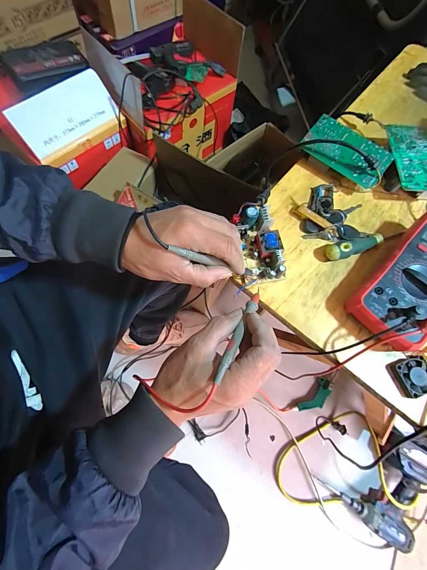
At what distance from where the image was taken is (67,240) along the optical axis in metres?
0.273

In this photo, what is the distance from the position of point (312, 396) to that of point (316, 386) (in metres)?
0.032

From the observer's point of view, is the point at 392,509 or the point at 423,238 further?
the point at 392,509

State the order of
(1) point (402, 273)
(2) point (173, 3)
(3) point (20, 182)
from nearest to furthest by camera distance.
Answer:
(3) point (20, 182)
(1) point (402, 273)
(2) point (173, 3)

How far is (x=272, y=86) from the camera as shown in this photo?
1197 mm

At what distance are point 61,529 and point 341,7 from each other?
1326 mm

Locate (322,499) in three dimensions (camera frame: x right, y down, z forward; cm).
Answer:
(28.4, 56.5, 76.2)

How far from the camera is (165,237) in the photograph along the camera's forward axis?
0.866 feet

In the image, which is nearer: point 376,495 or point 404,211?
point 404,211

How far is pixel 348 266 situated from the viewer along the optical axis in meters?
0.391

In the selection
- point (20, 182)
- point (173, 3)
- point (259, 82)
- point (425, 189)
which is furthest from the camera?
point (259, 82)

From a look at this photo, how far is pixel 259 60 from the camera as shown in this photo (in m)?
1.363

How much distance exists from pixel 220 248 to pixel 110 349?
11.23 inches

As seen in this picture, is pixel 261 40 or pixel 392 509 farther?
pixel 261 40

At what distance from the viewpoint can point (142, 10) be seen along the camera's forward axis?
2.691 feet

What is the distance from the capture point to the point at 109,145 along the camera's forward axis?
2.734 feet

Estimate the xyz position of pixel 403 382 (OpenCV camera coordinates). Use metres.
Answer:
(0.220, 0.113, 0.336)

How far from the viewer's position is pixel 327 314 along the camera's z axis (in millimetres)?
364

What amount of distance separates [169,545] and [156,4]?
1333mm

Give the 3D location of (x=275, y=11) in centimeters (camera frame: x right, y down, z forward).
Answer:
(25.2, -113.3, 112.7)

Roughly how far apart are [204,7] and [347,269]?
92.2 cm

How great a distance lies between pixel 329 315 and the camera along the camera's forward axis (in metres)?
0.364

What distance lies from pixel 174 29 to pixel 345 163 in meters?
0.895
